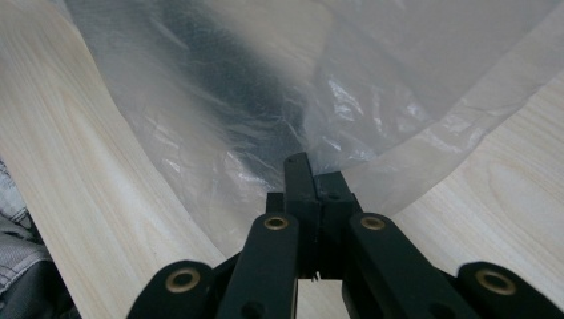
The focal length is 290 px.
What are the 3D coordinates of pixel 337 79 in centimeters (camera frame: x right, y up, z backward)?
(4.1, 5.9, -21.0)

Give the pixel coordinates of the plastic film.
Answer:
(233, 100)

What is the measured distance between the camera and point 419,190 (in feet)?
0.593

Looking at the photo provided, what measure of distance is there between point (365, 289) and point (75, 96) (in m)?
0.275

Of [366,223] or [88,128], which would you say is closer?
[366,223]

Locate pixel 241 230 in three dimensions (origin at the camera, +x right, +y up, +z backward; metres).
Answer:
(-0.025, -0.045, -0.186)

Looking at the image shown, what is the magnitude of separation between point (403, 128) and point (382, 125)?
1.4 cm

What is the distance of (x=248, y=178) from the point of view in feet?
0.635

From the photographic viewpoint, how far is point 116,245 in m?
0.194

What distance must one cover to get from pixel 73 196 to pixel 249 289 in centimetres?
21.7

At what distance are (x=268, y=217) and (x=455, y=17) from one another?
0.238 metres

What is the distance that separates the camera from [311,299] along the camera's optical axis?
16.9 cm

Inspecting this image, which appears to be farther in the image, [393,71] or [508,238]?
[393,71]

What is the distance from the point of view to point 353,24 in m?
0.229

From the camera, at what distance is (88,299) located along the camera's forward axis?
7.27 inches

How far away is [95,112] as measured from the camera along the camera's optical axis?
23.4cm

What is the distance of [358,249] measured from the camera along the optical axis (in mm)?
66
